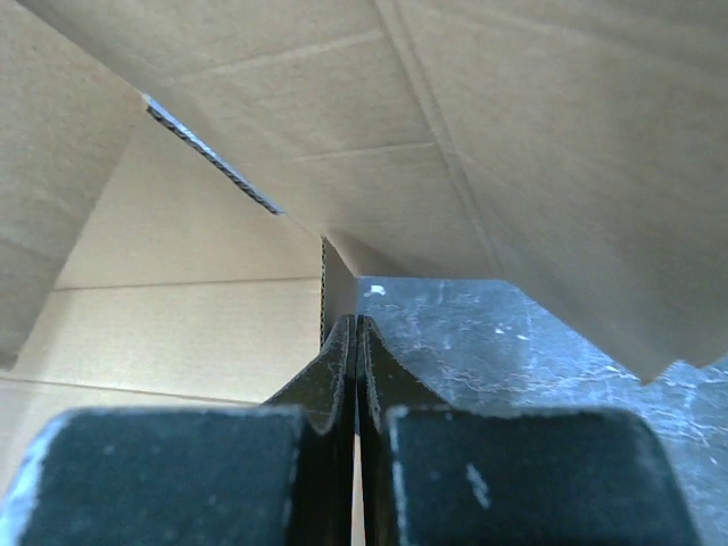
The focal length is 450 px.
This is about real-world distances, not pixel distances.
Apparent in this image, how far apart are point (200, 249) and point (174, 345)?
0.207 ft

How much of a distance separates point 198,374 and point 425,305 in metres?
0.123

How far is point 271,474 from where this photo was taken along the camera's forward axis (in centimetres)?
3.1

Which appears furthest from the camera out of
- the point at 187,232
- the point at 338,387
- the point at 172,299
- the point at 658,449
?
the point at 172,299

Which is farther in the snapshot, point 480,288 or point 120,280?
point 120,280

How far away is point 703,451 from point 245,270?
0.213 meters

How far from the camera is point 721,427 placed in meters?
0.173

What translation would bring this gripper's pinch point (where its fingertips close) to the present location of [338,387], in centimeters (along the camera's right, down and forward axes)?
(-0.3, 0.5, -6.0)

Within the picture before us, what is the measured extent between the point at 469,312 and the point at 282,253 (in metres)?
0.094

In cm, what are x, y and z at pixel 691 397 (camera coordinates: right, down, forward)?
(13.4, 5.0, 17.9)

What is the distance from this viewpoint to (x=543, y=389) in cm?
19.5

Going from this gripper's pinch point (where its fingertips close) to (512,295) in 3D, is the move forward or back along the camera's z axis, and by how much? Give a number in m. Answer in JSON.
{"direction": "forward", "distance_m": 0.064}

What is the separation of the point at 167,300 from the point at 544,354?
20.2 centimetres

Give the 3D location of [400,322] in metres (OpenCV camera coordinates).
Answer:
(0.020, 0.025, 0.224)

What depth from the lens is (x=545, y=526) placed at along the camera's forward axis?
0.095 feet

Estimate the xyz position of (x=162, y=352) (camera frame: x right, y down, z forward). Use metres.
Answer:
(-0.110, 0.043, 0.244)

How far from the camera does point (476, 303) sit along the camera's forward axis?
21.7 cm

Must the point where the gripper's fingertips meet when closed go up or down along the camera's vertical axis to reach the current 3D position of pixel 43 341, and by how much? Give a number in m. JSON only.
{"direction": "down", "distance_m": 0.025}

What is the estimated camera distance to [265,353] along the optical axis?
0.222 meters

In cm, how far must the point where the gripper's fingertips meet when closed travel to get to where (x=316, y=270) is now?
7.8

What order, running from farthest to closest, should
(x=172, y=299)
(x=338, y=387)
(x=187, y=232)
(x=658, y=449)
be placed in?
(x=172, y=299) → (x=187, y=232) → (x=338, y=387) → (x=658, y=449)

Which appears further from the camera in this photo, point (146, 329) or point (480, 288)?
point (146, 329)

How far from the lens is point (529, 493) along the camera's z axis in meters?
0.030

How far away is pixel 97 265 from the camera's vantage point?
0.246 meters

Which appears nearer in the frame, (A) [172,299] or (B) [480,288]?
(B) [480,288]

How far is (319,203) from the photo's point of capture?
150 millimetres

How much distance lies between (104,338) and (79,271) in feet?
0.138
